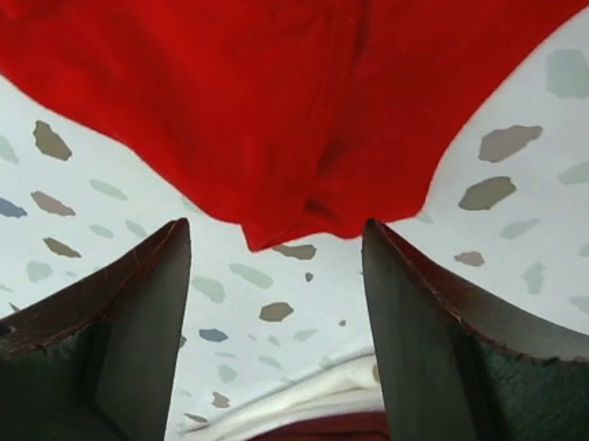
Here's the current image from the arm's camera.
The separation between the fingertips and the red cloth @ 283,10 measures 6.3 centimetres.
